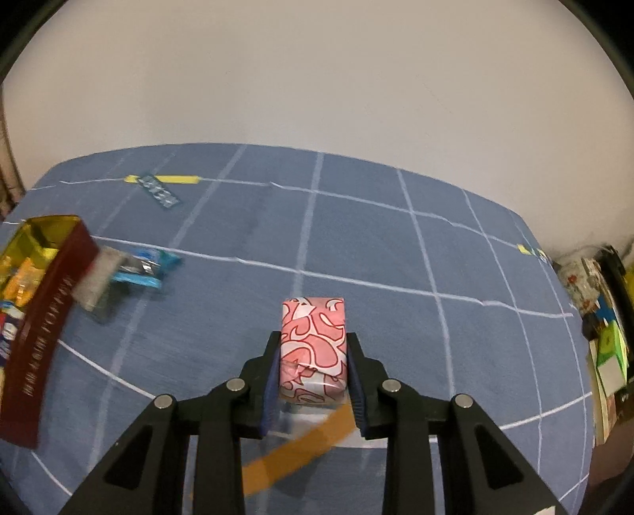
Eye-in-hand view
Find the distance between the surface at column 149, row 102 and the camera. roughly 28.3 cm
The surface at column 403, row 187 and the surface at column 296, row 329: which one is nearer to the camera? the surface at column 296, row 329
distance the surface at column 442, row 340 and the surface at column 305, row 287 roughly 12.1 cm
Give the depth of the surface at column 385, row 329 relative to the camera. roughly 17.5 cm
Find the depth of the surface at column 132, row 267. roughly 15.2 cm
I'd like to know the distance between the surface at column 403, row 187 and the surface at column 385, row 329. roughly 22.9 cm
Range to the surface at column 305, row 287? roughly 19.1 cm
